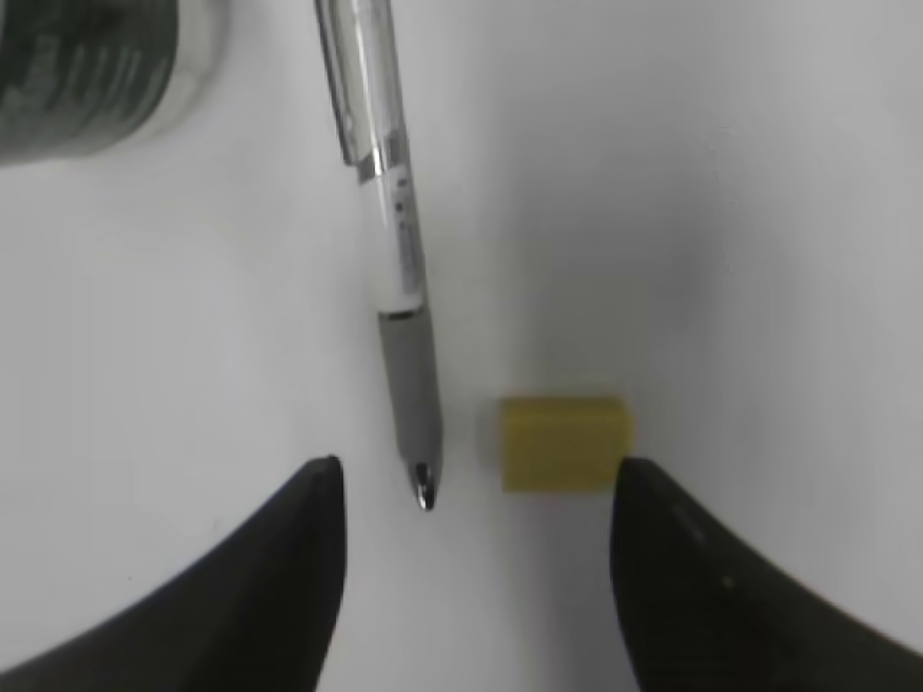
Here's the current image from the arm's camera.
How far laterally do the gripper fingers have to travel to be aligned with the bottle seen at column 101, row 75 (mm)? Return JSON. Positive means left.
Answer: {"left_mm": 60}
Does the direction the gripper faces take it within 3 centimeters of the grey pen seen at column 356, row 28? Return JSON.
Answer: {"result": false}
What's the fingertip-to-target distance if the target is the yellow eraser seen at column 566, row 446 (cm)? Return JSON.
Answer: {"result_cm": 6}
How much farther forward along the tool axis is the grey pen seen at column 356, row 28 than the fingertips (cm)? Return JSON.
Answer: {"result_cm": 6}
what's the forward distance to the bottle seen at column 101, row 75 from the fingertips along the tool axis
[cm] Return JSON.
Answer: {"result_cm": 2}
